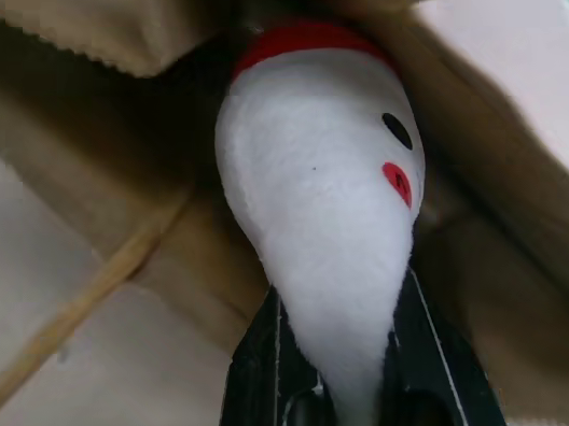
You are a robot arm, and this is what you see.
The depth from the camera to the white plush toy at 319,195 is 63 millimetres.
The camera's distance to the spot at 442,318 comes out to 63 millimetres.
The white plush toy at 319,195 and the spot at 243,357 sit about 26 millimetres from each other.
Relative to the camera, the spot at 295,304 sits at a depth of 62 millimetres.
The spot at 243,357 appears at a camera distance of 61 millimetres.
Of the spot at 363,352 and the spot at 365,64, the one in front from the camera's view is the spot at 363,352.
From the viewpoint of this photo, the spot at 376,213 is 63 millimetres away.
